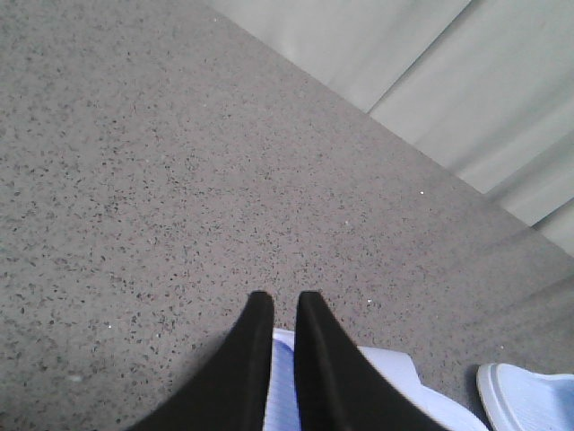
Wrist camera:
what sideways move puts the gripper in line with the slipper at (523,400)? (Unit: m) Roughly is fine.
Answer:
Right: 0.20 meters.
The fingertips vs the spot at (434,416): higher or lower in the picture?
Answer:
Higher.
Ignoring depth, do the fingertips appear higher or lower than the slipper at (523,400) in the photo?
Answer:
Higher.
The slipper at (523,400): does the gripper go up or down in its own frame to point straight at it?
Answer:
Down.
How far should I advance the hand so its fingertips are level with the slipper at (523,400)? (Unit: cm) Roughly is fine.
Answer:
About 20 centimeters.
